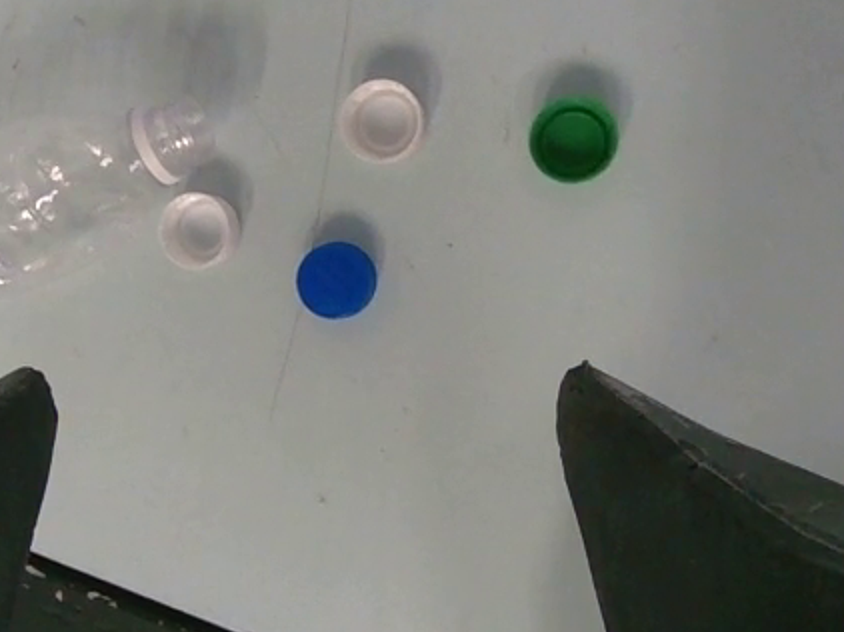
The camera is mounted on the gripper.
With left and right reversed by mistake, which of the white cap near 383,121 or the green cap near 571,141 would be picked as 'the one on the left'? the green cap
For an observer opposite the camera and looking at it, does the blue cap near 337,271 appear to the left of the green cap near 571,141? no
